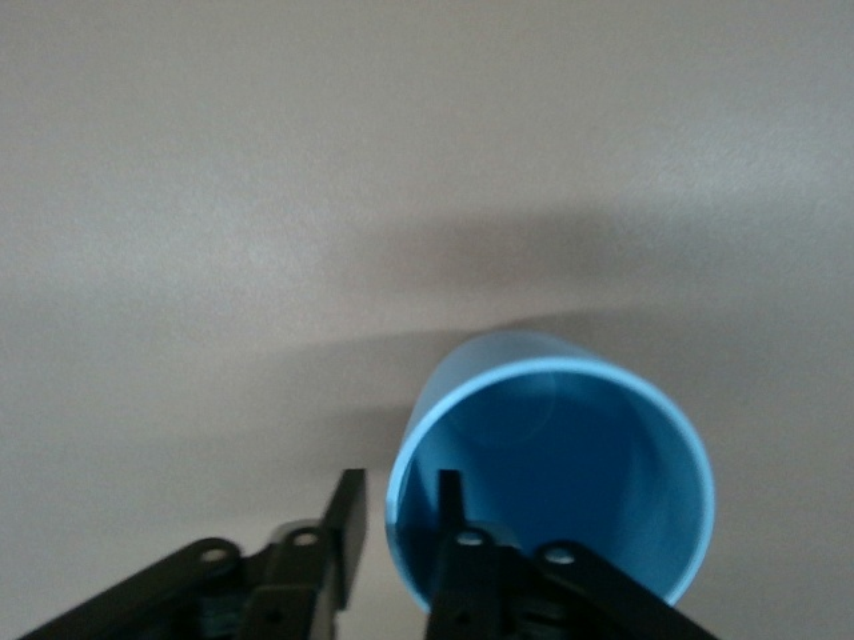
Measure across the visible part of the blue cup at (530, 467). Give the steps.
Real size ≈ 7.7 cm
Opposite edges: (393, 471), (709, 464)
Size in the image = √((709 - 393)² + (471 - 464)²) = 316 px
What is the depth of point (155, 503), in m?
0.23
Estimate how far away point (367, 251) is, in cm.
21.3
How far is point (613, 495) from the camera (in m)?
0.16
